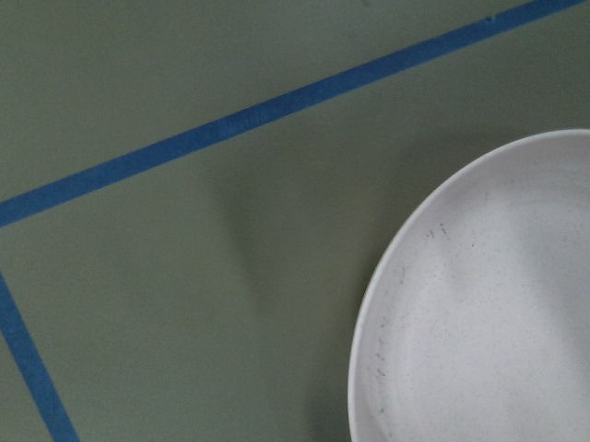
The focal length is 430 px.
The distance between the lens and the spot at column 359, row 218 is eight inches.
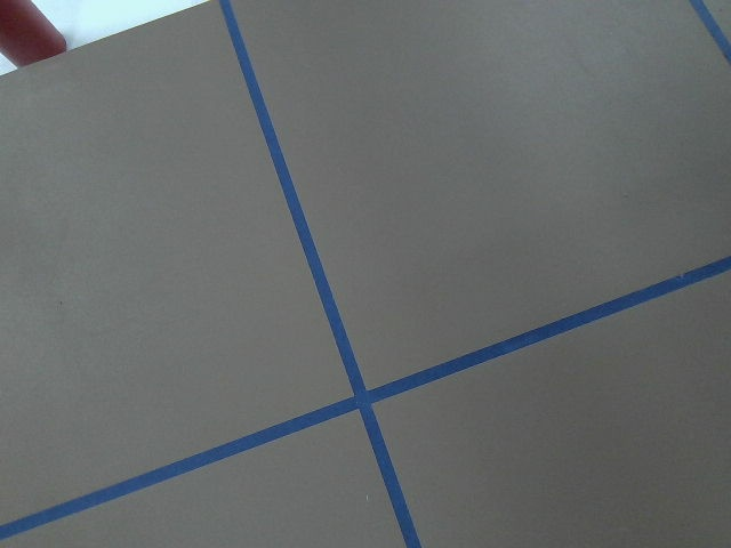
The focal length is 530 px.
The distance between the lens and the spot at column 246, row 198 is eighteen inches.
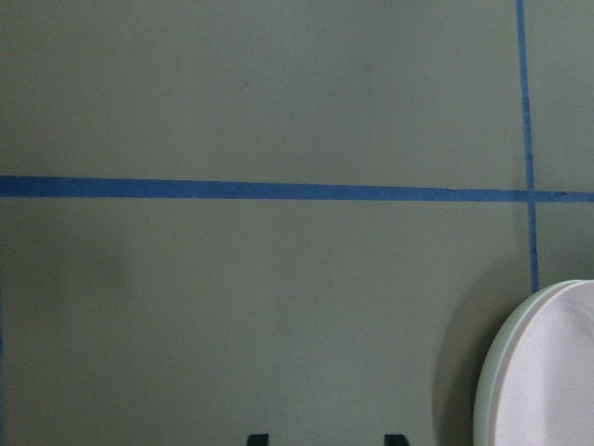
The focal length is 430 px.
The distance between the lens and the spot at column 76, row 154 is nine inches.
